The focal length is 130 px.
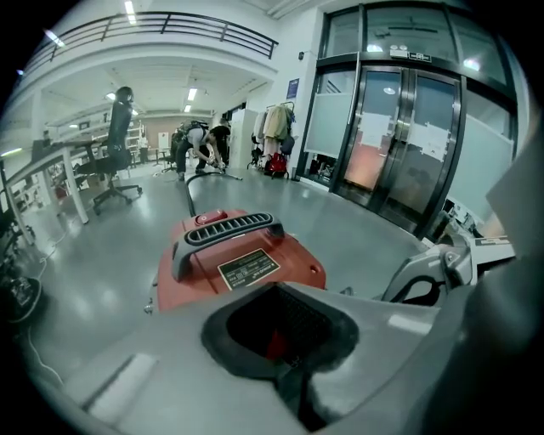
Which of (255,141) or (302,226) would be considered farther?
(255,141)

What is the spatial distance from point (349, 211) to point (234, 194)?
1471 mm

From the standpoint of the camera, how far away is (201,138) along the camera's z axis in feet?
5.080

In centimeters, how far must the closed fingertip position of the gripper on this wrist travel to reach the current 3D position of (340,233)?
108.1

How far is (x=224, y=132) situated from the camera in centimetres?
297.4

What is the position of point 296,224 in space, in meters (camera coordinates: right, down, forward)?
(0.192, 0.049, 1.034)

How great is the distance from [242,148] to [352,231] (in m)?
3.136

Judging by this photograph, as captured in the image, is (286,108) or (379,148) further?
(286,108)

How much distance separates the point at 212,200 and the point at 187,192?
14.24 inches

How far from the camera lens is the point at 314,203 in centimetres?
155.6

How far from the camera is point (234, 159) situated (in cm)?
336.7

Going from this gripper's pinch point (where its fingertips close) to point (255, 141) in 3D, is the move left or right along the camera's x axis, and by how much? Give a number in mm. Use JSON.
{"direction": "left", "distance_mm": 394}

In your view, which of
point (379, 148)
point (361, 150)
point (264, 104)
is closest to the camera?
point (379, 148)

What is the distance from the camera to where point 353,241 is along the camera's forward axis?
932mm

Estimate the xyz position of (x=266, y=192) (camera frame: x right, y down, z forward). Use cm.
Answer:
(-8.1, -34.0, 162.3)

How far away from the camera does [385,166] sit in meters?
1.375

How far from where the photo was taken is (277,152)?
230.9cm

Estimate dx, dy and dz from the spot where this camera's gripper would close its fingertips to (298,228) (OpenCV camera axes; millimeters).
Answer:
(198, 21, 886)

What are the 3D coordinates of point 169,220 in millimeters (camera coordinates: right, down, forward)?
(-778, 13, 812)

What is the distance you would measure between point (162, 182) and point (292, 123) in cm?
227.4

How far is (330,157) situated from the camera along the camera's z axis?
2.140 m

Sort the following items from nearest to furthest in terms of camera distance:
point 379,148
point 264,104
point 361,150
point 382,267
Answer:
point 382,267 < point 379,148 < point 361,150 < point 264,104

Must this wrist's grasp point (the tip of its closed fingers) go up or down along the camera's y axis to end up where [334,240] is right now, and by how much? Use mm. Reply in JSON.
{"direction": "down", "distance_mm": 111}

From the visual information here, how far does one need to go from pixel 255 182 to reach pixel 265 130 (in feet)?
3.380

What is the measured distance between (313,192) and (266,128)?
1425 mm

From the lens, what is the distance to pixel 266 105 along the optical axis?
2453 millimetres
